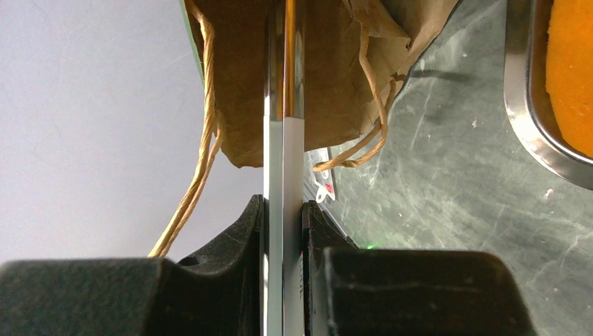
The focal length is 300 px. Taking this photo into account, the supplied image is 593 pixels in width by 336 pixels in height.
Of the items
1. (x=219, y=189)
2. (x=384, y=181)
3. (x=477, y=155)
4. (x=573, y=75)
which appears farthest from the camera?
(x=219, y=189)

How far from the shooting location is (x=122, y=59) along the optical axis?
45.6 centimetres

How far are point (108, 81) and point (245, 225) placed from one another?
47.8 cm

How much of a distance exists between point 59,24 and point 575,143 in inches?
21.95

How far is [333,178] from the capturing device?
401 mm

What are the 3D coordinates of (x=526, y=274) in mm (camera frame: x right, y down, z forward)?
(117, 56, 156)

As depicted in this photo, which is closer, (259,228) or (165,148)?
(259,228)

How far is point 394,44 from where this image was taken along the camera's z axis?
19.5 cm

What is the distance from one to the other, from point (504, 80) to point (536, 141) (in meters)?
0.030

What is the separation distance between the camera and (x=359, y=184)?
32.4 centimetres

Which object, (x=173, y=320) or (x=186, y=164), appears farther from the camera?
(x=186, y=164)

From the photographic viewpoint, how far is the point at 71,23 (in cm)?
41.6

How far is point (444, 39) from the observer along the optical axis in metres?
0.162

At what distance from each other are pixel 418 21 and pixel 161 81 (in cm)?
43.6

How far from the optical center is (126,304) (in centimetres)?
3.2

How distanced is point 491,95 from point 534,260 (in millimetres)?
84

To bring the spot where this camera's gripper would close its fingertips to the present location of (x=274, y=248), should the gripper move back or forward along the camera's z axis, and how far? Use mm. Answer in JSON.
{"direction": "back", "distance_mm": 24}

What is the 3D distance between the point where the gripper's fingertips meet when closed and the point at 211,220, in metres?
0.541

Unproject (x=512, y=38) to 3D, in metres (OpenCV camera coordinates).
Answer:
(0.085, -0.052, 0.121)

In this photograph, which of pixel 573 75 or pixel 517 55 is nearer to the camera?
pixel 573 75

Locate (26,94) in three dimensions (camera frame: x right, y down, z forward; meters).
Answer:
(-0.398, -0.103, 0.433)

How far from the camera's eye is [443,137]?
0.607 ft

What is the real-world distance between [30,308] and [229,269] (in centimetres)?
3.4

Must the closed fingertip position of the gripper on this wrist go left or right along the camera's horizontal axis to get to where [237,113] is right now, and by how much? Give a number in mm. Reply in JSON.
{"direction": "left", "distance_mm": 32}

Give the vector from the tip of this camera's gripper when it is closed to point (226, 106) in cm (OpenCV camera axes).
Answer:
(-3.7, -5.3, 2.2)

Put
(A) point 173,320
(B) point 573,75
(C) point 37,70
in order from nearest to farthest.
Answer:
(A) point 173,320, (B) point 573,75, (C) point 37,70

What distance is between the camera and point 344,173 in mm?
359
